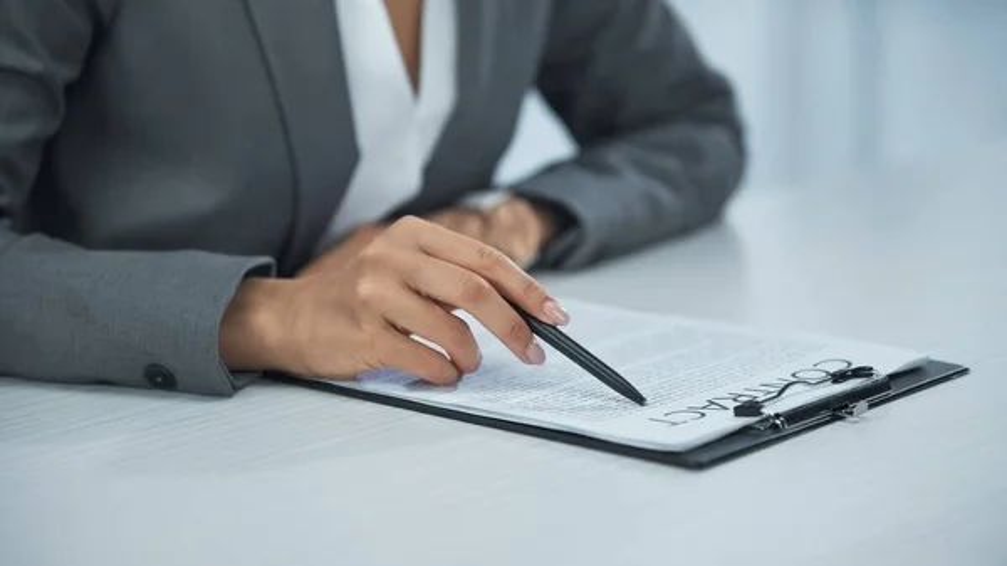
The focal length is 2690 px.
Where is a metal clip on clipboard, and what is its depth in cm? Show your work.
Pixel: (823, 405)
Edge pixels: (735, 415), (890, 383)
Span in the image = √((890 − 735)² + (415 − 383)²) = 158 px
Physical span ≈ 8.3 cm
Distance = focal length × physical span / span in the image = 2690 × 8.3 / 158 = 141.3 cm
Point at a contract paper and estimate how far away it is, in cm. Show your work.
Pixel: (655, 366)
Edge pixels: (333, 382), (922, 361)
Span in the image = √((922 − 333)² + (382 − 361)²) = 589 px
Physical span ≈ 32.4 cm
Distance = focal length × physical span / span in the image = 2690 × 32.4 / 589 = 148.0 cm
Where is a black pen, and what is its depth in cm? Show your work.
Pixel: (581, 356)
Edge pixels: (511, 304), (645, 403)
Span in the image = √((645 − 511)² + (403 − 304)²) = 167 px
Physical span ≈ 9.0 cm
Distance = focal length × physical span / span in the image = 2690 × 9.0 / 167 = 145.0 cm
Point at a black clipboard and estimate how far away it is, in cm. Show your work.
Pixel: (693, 455)
Edge pixels: (281, 380), (965, 370)
Span in the image = √((965 − 281)² + (380 − 370)²) = 684 px
Physical span ≈ 34.7 cm
Distance = focal length × physical span / span in the image = 2690 × 34.7 / 684 = 136.5 cm
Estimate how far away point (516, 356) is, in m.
1.50
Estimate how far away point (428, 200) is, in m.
1.93
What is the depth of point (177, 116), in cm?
168.6
